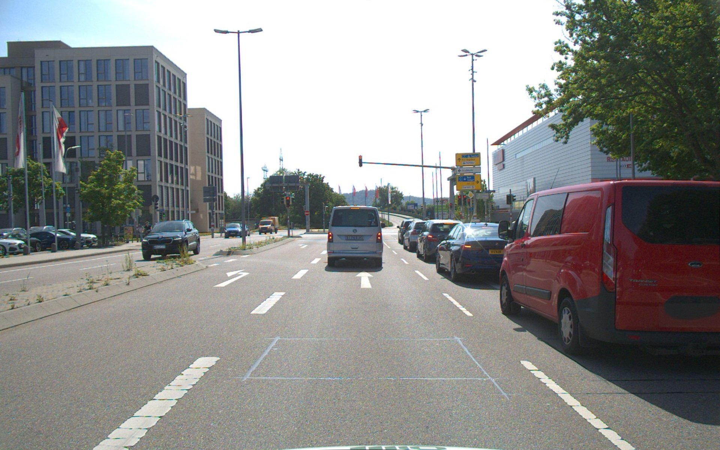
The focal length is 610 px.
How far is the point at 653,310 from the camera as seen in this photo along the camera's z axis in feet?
21.3

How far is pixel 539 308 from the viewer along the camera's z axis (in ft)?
27.8

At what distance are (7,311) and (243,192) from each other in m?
21.0

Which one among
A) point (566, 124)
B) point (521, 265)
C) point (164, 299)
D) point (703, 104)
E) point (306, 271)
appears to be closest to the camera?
point (521, 265)

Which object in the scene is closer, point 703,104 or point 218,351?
point 218,351

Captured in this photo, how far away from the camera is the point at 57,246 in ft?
117

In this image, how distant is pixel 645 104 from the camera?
27738mm

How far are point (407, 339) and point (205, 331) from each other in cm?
272

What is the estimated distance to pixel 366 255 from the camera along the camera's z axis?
63.9 feet

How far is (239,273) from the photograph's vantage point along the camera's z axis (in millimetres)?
17154

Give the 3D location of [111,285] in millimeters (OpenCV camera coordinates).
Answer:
(-5163, 1232, 12270)

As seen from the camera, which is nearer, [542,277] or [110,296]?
[542,277]

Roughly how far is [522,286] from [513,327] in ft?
2.29

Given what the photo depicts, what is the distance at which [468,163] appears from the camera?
48167 millimetres

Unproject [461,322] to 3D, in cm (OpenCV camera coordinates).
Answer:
(144, 145, 909)

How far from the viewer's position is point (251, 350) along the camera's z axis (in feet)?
23.1

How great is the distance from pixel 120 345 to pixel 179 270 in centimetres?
950

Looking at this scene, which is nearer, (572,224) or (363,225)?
(572,224)

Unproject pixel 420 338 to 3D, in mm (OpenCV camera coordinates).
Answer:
(721, 1462, 7958)

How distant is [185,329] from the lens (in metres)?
8.35

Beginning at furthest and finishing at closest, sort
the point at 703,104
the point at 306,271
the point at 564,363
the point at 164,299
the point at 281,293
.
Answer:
the point at 703,104
the point at 306,271
the point at 281,293
the point at 164,299
the point at 564,363

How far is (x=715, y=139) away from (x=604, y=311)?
70.3 ft

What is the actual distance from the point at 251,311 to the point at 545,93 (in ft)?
70.4
